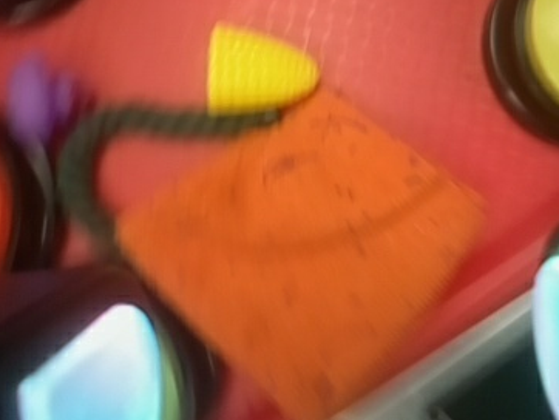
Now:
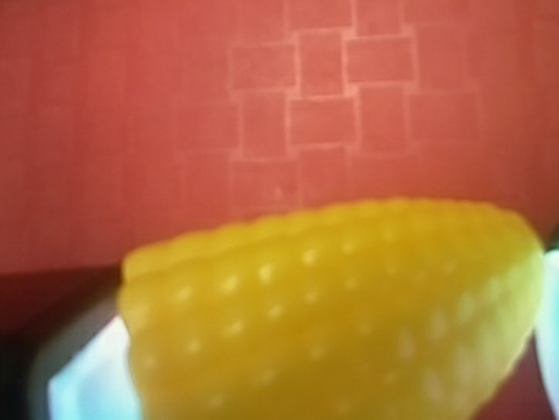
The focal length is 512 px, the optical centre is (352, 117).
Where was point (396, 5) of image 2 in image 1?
out of view
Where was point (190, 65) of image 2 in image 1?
out of view
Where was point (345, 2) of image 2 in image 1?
out of view
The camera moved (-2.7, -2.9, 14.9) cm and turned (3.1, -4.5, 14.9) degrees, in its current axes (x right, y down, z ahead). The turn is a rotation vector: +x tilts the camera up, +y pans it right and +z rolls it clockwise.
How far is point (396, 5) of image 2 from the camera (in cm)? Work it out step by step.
Match in image 1: out of view, so can't triangulate
Depth ≈ 7.7 cm
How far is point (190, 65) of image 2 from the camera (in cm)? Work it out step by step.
Match in image 1: out of view, so can't triangulate
Depth ≈ 7.8 cm
